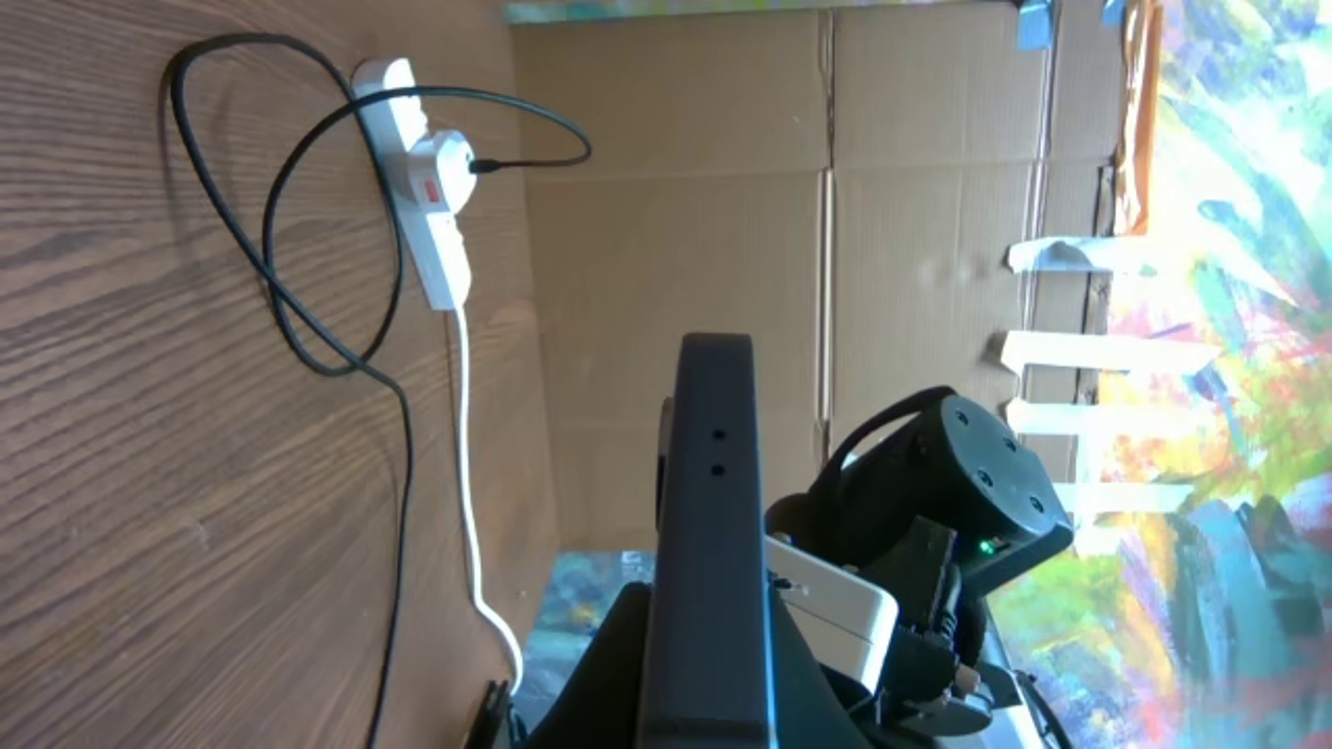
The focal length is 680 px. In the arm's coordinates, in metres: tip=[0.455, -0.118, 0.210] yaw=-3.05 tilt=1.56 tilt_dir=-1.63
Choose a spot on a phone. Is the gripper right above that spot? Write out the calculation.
Phone: at (714, 519)
Where the gripper would land: left of the image
Error right in the image ≈ -0.018 m (measured in the arm's xy plane; from this camera angle, the point appears right of the landing spot)
Error up in the image ≈ 0.001 m
Image right, in the arm's axes = (cos(yaw), sin(yaw)) = (cos(-3.05), sin(-3.05)) = (-0.996, -0.091)
Image up, in the arm's axes = (-sin(yaw), cos(yaw)) = (0.091, -0.996)
Move = error right × image right + error up × image up = -0.018 × (-0.996, -0.091) + 0.001 × (0.091, -0.996) = (0.018, 0.001) m
Target = tip + move = (0.455, -0.118) + (0.018, 0.001) = (0.473, -0.117) m
Distance to move = √(0.018² + 0.001²) = 0.018 m
Lined up (within 0.02 m)? 0.018 < 0.02, so yes
